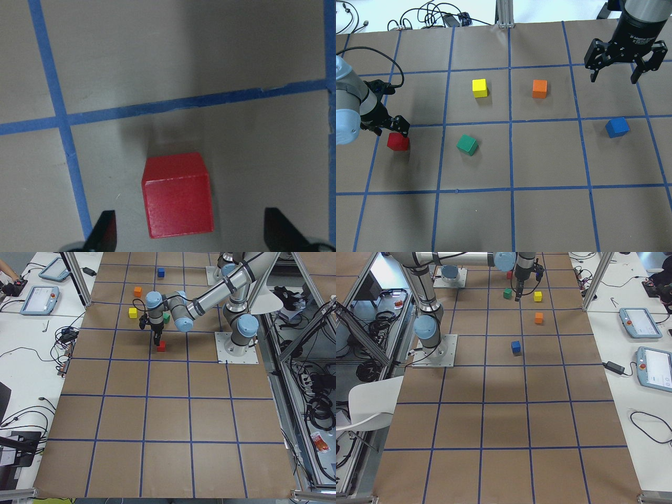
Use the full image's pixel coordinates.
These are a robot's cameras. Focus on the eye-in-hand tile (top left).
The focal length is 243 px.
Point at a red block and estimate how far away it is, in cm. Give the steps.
Position in the image: (179, 197)
Opposite edges: (172, 155), (181, 234)
Span in pixels = √((181 - 172)² + (234 - 155)²) = 80 px
Real span ≈ 6.4 cm
Depth = focal length · real span / span in pixels = 243 · 6.4 / 80 = 19.4 cm
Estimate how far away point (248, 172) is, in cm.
22.3
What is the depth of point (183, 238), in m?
0.24
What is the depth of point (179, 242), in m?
0.24
